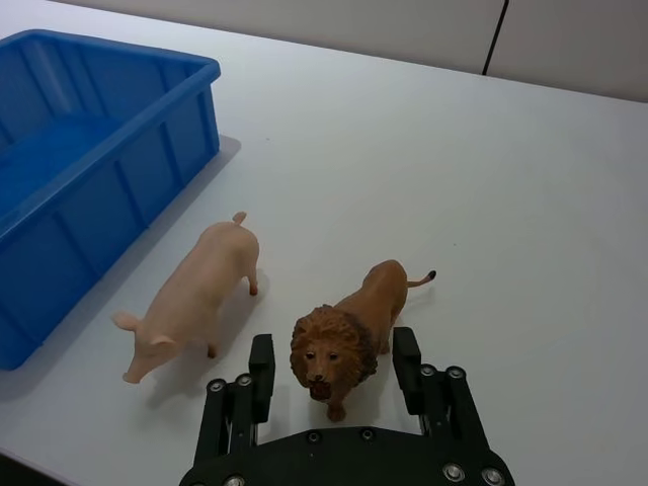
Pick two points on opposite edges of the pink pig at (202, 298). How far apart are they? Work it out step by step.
Physical span ≈ 8.5 cm
Edge pixels: (127, 369), (258, 247)
Apparent span = √((258 - 127)² + (369 - 247)²) = 179 px
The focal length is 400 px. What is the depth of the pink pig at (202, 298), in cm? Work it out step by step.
Depth = focal length × physical span / apparent span = 400 × 8.5 / 179 = 19.0 cm
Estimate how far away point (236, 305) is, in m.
0.23
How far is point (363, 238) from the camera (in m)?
0.28
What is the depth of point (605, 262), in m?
0.27
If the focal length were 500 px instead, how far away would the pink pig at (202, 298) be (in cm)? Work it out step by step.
Depth = focal length × physical span / apparent span = 500 × 8.5 / 179 = 23.7 cm
